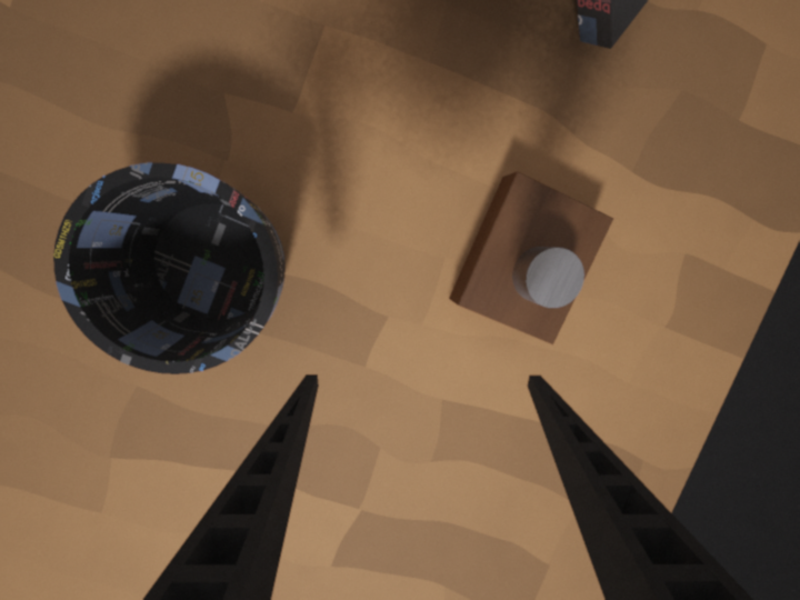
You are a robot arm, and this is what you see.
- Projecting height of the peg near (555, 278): 1.6 cm
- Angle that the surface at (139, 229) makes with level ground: 81°
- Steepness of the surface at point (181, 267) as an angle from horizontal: 0°
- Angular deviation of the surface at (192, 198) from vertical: 9°
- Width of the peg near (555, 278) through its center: 2.6 cm
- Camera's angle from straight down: 11°
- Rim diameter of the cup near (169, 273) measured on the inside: 6.4 cm
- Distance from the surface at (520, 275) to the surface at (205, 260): 14.4 cm
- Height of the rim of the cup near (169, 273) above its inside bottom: 4.8 cm
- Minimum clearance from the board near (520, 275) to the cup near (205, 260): 7.9 cm
